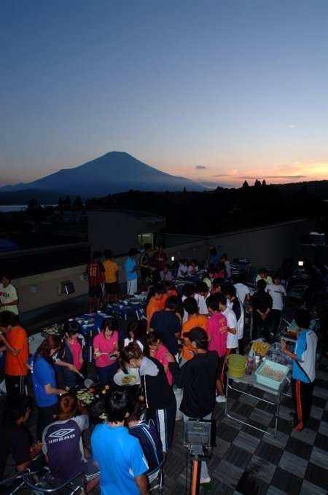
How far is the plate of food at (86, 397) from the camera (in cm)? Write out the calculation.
Endpoints: (76, 397), (95, 397)
Physical size ≈ 25.6 cm
Apparent size = 95 - 76 = 19 px
Focal length ≈ 290 px
Depth = focal length × physical size / apparent size = 290 × 25.6 / 19 = 390.7 cm
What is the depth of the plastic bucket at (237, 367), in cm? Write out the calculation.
Endpoints: (237, 353), (237, 378)
Physical size ≈ 39.1 cm
Apparent size = 378 - 353 = 25 px
Depth = focal length × physical size / apparent size = 290 × 39.1 / 25 = 453.6 cm
